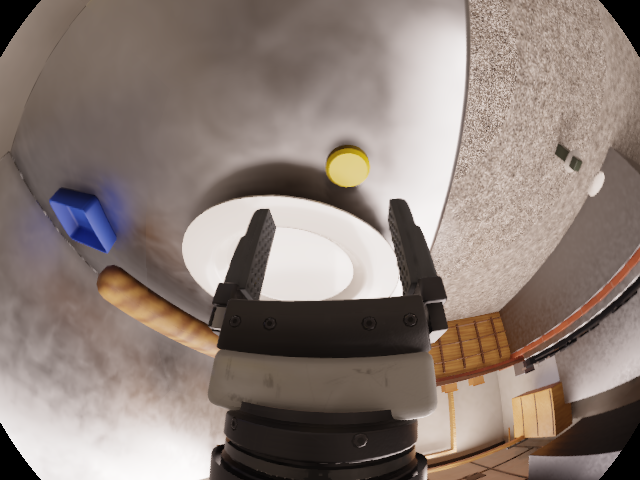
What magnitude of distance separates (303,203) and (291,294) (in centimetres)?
19.5

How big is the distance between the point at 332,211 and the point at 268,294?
212 mm

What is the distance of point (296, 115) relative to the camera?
14.7 centimetres

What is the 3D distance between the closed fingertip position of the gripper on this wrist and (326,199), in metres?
0.079

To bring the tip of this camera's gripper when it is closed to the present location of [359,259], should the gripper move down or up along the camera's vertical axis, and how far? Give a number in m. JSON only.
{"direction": "down", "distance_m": 0.037}

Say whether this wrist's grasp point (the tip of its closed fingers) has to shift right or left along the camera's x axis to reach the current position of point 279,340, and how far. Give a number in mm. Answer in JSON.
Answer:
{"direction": "left", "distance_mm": 18}

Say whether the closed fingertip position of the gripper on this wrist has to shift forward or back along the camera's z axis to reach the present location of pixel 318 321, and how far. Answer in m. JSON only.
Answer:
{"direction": "back", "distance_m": 0.063}

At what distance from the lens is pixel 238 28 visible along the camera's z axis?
0.309 feet

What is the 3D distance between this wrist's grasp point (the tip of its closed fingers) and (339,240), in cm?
9.0

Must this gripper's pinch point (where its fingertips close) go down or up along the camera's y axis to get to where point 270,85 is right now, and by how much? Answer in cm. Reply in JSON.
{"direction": "up", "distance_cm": 9.4}

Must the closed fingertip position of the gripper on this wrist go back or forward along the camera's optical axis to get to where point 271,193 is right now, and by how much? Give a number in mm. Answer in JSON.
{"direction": "forward", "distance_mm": 73}

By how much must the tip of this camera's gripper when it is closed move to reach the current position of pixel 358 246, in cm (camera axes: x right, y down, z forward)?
(3.3, 2.2, 9.1)

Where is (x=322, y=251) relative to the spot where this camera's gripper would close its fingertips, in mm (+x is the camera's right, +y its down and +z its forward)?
(-3, 29, 124)

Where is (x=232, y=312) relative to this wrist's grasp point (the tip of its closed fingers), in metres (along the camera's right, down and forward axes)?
(-0.036, 0.041, -0.058)

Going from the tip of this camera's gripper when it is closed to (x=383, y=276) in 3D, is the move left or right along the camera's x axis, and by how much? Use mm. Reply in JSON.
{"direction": "right", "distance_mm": 71}

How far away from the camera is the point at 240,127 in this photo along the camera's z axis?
0.503ft

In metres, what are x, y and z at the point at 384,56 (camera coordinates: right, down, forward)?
(0.043, -0.123, 0.109)

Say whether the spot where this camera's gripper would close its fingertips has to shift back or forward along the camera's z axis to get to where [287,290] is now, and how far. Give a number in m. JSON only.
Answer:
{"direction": "forward", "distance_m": 0.197}

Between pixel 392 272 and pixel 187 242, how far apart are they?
241 millimetres

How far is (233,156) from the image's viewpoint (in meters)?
0.173
